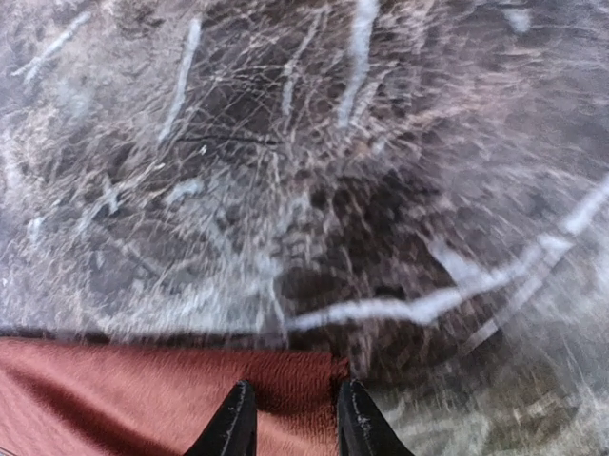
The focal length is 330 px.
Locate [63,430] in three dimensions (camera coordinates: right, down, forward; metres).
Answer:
(-0.132, 0.115, 0.127)

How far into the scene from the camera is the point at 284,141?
88 mm

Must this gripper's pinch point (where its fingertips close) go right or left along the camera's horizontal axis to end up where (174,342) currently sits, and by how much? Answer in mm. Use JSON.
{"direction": "left", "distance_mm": 45}

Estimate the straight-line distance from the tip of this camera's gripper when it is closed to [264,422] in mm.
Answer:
20

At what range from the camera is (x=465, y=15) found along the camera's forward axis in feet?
0.229

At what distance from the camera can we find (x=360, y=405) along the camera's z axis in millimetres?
75

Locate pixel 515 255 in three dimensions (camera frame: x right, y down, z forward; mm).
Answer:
(64, 8, 80)

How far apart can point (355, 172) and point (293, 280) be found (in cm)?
3.6

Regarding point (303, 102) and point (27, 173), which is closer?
point (303, 102)

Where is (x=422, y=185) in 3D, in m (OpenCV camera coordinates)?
(0.034, -0.012, 0.083)

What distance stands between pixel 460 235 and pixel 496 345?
40mm

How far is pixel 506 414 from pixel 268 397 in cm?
8.8

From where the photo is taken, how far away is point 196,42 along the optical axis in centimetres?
8.7

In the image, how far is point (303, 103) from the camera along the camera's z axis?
0.085 metres

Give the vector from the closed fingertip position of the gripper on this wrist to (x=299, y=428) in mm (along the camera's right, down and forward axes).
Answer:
(1, 18, 5)

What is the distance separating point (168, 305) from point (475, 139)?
0.362 ft

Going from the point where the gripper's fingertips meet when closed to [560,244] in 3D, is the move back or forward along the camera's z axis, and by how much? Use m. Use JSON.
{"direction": "back", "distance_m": 0.018}

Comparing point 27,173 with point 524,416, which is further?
point 27,173

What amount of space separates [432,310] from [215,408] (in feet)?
0.270

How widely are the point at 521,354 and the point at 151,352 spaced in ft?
0.437

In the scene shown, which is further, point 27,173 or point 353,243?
point 27,173

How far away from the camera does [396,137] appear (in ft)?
0.267

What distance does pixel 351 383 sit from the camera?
8.7 cm

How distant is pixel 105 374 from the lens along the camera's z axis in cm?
11.5

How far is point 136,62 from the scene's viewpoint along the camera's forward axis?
92mm
